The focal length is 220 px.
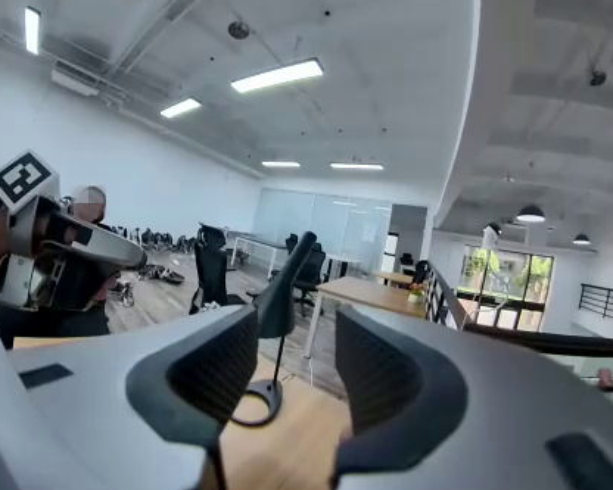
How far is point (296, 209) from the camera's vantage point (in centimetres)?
619.9

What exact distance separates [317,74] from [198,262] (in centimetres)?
206.9

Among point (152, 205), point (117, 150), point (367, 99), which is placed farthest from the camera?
point (152, 205)

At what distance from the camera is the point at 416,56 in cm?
199.9

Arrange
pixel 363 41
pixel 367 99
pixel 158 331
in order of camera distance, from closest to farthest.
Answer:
pixel 158 331 < pixel 363 41 < pixel 367 99

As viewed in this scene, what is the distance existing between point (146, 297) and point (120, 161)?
3.413 metres

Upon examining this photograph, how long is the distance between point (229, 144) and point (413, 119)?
15.416 ft

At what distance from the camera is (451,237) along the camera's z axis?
573.6 cm

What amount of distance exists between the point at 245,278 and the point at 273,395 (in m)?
4.141

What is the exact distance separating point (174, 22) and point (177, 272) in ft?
12.990

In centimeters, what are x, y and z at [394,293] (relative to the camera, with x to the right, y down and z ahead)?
(97.3, 56.2, 243.2)

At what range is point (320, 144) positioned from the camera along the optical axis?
562.8 centimetres

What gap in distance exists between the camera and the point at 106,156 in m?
3.465

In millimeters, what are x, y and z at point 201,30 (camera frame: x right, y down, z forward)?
(-1457, -2873, 1961)

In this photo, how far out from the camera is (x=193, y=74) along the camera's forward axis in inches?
118.48

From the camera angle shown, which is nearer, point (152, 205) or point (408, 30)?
point (408, 30)

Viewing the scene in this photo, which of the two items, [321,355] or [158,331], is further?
[321,355]

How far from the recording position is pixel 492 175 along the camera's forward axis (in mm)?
4136

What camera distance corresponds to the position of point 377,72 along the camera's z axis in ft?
8.146

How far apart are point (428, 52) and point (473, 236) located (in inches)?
202.88

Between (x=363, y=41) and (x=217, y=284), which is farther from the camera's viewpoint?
(x=363, y=41)

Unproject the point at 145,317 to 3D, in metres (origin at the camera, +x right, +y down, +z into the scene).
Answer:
(-1.739, 0.858, 2.116)

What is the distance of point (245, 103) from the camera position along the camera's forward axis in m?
4.000
